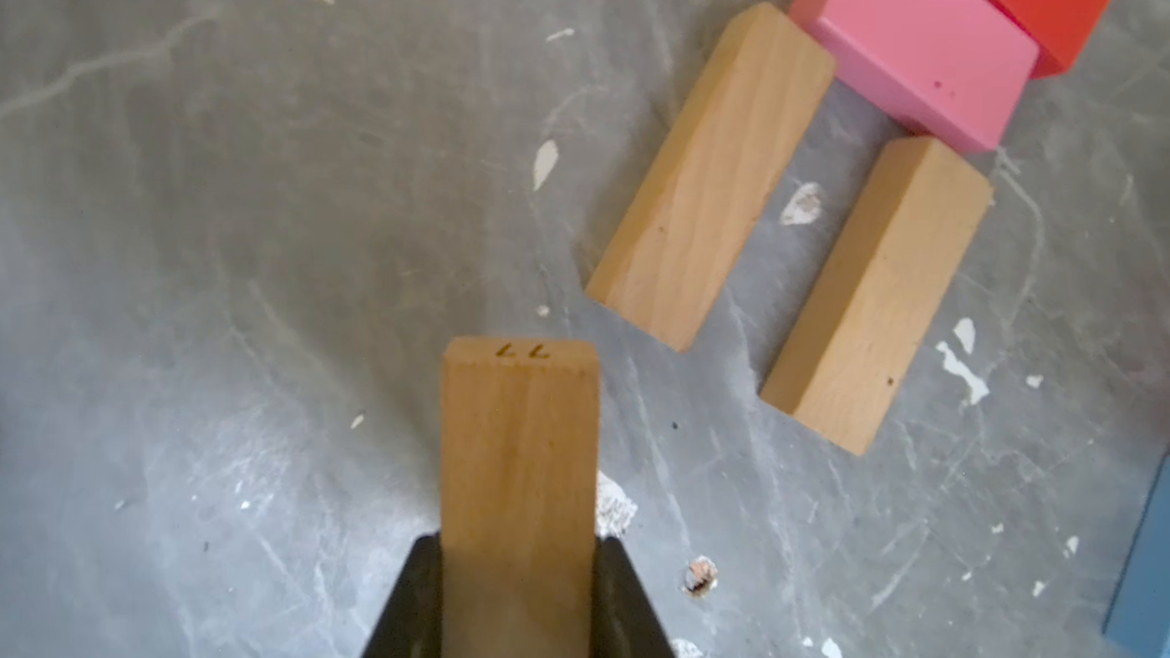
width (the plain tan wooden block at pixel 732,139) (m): 0.03
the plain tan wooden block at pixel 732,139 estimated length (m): 0.07
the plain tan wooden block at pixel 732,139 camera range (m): 0.13
